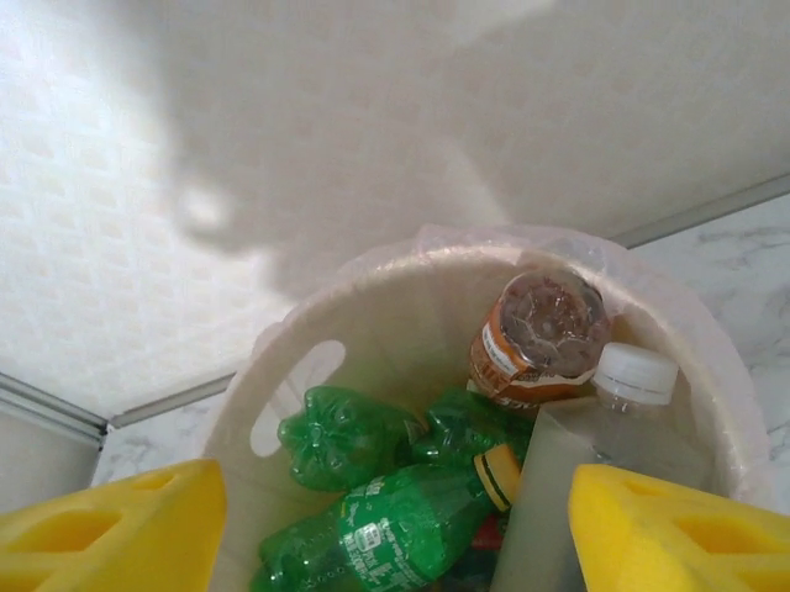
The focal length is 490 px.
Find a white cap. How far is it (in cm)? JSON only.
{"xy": [633, 371], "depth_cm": 20.5}
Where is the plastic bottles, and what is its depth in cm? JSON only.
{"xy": [383, 524], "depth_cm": 24.0}
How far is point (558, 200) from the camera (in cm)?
55.3
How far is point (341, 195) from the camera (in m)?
0.524
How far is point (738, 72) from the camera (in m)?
0.450
